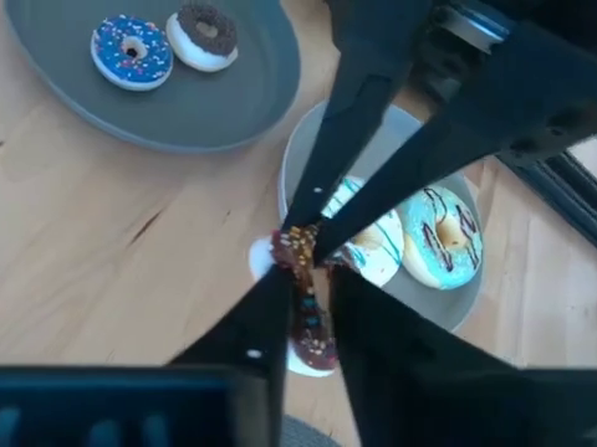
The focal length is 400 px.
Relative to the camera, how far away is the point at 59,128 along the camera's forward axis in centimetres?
21.5

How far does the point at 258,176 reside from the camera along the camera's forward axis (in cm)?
27.6

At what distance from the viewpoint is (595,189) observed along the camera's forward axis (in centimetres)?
50.2

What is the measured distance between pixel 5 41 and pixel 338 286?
0.24m

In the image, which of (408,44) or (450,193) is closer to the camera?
(408,44)

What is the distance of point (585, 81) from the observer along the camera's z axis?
9.1 cm

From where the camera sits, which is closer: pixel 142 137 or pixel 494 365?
pixel 494 365

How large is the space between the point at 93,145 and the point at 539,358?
400 millimetres

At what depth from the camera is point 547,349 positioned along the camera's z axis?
0.39 metres

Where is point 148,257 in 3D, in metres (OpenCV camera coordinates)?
(-0.084, 0.019, 0.220)

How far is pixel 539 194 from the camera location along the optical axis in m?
0.47

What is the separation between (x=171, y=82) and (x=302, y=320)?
21.3cm

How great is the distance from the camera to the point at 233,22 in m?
0.29

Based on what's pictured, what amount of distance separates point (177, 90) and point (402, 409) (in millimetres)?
248

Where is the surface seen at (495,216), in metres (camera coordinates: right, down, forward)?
(0.191, -0.007, 0.411)

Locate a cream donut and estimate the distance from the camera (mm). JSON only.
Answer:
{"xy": [442, 242], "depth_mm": 310}

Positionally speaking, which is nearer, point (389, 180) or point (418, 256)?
point (389, 180)

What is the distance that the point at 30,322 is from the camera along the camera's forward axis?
18.1 centimetres
